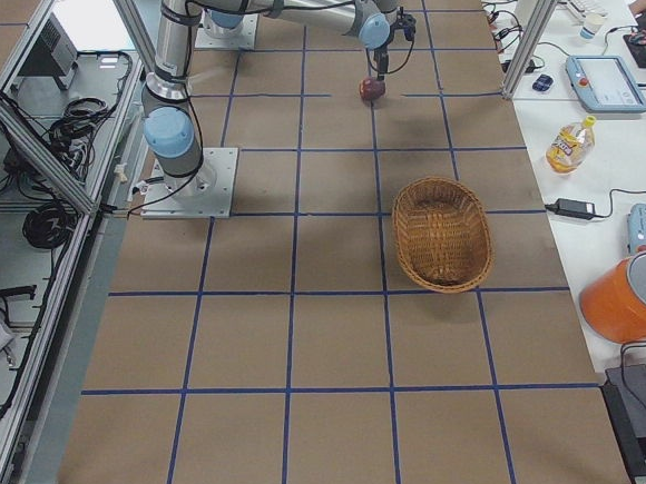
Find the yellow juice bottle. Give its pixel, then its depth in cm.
(568, 149), 127.3 cm
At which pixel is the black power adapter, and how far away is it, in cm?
(585, 210), 125.3 cm
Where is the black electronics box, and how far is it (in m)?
(637, 407), 0.919 m
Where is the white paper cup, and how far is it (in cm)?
(591, 22), 162.7 cm
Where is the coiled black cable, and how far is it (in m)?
(50, 226), 1.989 m
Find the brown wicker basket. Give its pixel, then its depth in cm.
(443, 234), 111.9 cm
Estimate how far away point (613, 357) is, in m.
1.048
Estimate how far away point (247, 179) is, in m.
1.247
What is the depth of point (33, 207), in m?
1.951
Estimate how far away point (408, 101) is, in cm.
139.9
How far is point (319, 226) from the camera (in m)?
1.160
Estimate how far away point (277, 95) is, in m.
1.419
